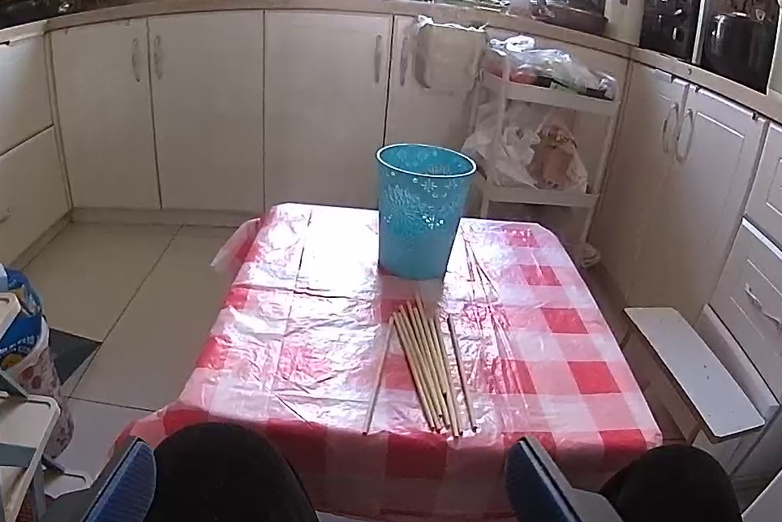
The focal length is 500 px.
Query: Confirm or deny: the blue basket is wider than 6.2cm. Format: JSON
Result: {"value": true}
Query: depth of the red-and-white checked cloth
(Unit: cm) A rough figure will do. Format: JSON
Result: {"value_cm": 52}
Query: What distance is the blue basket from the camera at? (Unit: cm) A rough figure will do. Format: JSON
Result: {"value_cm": 59}
